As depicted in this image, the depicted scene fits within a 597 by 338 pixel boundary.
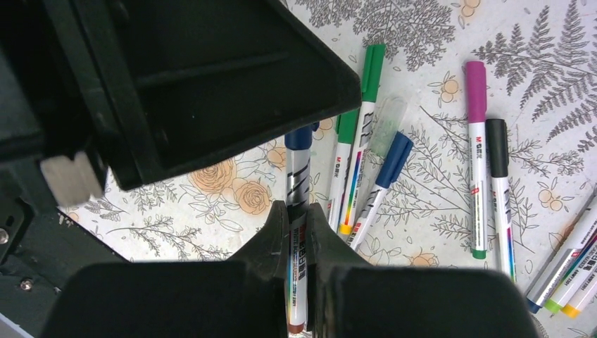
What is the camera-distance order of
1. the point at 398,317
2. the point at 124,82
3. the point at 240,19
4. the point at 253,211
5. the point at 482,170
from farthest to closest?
the point at 253,211
the point at 482,170
the point at 240,19
the point at 124,82
the point at 398,317

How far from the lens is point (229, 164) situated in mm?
245

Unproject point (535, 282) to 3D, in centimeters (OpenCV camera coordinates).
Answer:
(17.7, 8.3, 22.8)

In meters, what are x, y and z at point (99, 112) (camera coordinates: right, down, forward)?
(-0.043, -0.013, 0.064)

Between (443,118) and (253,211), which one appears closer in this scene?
(443,118)

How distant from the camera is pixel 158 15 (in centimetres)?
7.6

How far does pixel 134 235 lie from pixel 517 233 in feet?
1.012

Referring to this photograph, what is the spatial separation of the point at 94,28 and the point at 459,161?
22.8 centimetres

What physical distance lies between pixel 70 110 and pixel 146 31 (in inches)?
1.06

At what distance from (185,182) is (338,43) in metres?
0.162

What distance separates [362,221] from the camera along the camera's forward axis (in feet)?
0.747

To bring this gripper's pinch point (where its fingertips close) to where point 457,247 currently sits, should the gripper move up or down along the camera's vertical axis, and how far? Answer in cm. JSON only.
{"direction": "down", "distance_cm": 3.9}

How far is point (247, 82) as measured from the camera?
0.092 m

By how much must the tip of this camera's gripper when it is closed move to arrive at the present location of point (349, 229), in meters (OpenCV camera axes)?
(0.037, 0.025, 0.081)

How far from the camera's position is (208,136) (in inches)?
3.47

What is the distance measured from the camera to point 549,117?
21.3cm

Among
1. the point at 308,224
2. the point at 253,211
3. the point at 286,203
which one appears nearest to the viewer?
the point at 308,224

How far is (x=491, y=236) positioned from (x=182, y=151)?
0.234m

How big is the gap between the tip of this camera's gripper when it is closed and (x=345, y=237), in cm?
9.7

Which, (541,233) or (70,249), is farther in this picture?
(70,249)

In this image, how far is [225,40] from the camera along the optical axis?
86mm

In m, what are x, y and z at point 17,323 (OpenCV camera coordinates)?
(-0.266, 0.142, 0.284)

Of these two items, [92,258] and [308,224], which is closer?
[308,224]

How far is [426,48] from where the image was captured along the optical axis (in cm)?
21.7

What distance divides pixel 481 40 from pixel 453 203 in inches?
4.63

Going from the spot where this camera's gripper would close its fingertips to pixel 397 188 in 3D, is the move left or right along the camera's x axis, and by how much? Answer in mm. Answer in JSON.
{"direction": "right", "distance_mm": 74}

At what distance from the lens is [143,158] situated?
7.0cm
